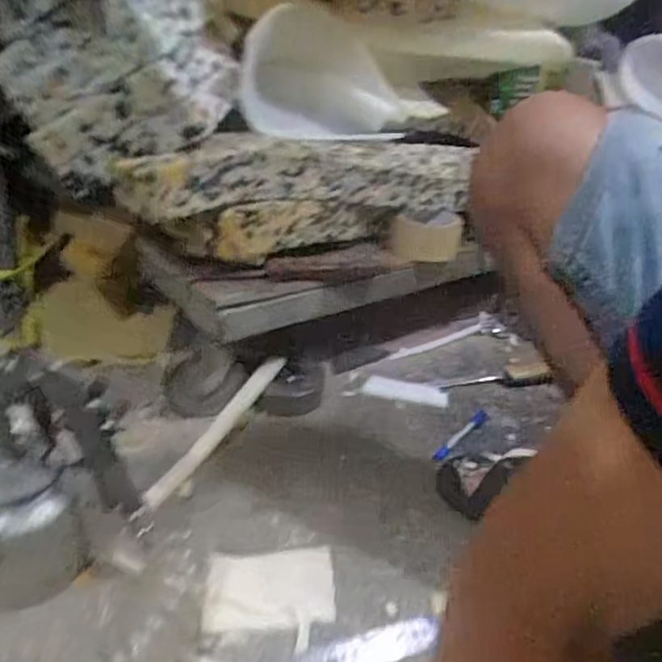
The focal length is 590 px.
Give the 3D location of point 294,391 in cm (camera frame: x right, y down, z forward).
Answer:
(-5.0, 8.3, 79.7)

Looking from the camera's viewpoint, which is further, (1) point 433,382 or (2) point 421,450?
(1) point 433,382

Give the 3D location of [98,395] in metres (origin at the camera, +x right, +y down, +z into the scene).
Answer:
(-0.174, 0.048, 0.439)

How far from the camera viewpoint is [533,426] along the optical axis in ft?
2.67

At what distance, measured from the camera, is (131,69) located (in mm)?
608

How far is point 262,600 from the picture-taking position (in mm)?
528

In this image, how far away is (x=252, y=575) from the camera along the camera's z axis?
1.805 feet

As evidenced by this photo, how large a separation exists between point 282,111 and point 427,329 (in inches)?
17.18

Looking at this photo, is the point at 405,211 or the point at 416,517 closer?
the point at 416,517

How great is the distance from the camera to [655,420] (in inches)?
8.05

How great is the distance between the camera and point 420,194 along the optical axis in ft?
2.67

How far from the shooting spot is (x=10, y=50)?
2.080ft

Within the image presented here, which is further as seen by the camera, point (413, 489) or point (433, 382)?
point (433, 382)

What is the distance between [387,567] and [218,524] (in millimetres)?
175

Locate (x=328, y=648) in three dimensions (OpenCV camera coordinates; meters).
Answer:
(-0.002, 0.270, 0.500)

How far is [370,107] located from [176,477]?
1.751 feet

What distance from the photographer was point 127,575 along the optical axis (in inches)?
21.54

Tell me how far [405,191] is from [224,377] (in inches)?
13.54

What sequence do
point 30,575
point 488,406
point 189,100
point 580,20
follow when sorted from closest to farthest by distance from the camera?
point 30,575 < point 189,100 < point 488,406 < point 580,20

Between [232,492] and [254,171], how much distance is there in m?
0.35

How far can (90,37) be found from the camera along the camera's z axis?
0.60 metres

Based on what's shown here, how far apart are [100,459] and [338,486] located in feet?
0.99

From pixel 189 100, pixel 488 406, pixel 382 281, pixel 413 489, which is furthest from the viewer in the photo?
pixel 488 406
